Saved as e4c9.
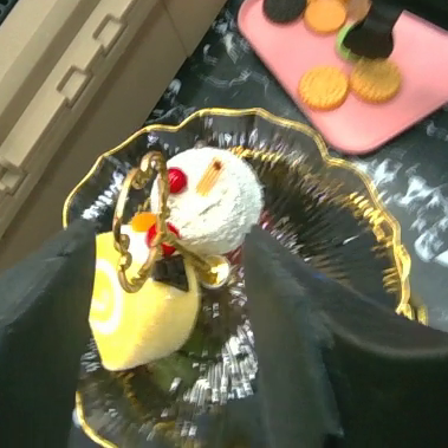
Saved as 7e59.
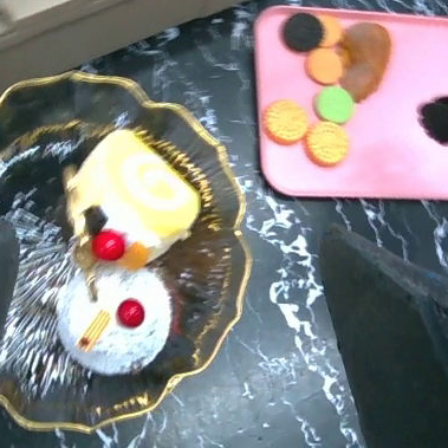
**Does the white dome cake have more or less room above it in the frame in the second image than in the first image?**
more

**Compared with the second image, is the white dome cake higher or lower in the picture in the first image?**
higher

